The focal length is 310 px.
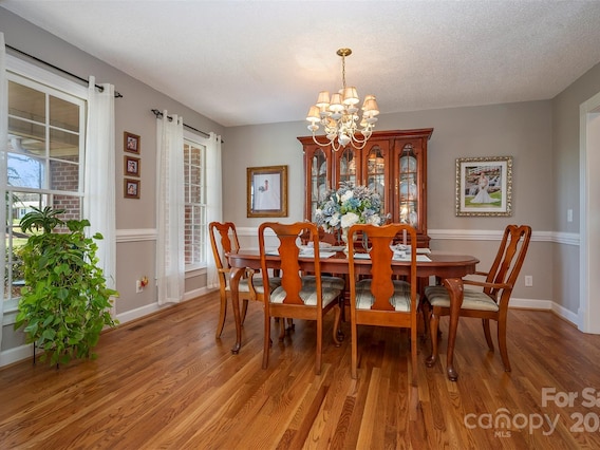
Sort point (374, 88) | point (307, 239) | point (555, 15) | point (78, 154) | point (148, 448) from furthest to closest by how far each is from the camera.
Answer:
point (307, 239), point (374, 88), point (78, 154), point (555, 15), point (148, 448)

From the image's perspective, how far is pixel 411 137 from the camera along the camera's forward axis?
3653 mm

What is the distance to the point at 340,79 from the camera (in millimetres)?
3150

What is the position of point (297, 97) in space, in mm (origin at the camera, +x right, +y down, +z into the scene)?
(-24, -1487, 3667)

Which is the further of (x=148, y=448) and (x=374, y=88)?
(x=374, y=88)

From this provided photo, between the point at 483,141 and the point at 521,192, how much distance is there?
30.4 inches

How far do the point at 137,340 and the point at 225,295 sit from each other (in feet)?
2.65

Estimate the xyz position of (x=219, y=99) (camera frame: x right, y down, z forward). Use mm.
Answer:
(-966, -1507, 3818)

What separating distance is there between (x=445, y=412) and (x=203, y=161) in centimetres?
407

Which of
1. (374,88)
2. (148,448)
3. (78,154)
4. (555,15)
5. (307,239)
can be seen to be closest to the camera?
(148,448)

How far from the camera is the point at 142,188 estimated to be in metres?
3.41

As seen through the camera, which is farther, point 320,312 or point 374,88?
point 374,88

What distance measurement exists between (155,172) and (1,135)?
4.83 ft

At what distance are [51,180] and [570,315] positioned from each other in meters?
4.97

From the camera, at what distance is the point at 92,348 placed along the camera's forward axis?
96.8 inches

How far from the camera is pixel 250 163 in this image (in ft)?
15.7

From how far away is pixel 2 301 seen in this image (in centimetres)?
218

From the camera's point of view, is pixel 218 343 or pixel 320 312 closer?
pixel 320 312

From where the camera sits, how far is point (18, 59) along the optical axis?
7.65ft

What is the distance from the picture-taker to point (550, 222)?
3579 millimetres

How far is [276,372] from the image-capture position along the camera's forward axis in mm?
2114

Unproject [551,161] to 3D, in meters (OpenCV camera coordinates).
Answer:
(2.97, -0.75, 3.57)

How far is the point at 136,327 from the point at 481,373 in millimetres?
2924
